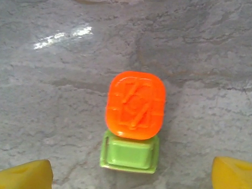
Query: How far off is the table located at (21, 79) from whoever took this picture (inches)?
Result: The table located at (21, 79) sits about 5.6 inches away.
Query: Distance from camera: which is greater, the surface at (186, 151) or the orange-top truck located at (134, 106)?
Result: Farther: the surface at (186, 151)
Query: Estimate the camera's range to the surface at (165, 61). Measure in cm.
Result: Somewhere near 12.7 centimeters.
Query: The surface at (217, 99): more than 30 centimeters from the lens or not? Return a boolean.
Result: False
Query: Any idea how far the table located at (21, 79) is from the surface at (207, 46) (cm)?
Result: The distance is about 12.0 centimeters.
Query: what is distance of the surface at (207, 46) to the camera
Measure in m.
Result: Roughly 0.124 meters.
